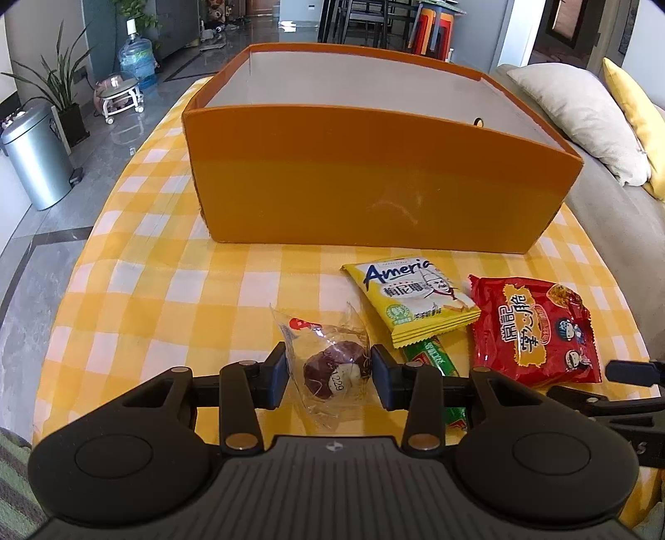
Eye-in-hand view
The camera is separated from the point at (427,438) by 6.1 cm.
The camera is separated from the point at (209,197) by 20.0 cm.
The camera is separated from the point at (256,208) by 21.1 cm.
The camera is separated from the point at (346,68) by 30.2 cm.
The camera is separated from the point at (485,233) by 23.9 cm.
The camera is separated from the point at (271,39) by 257.2 cm.
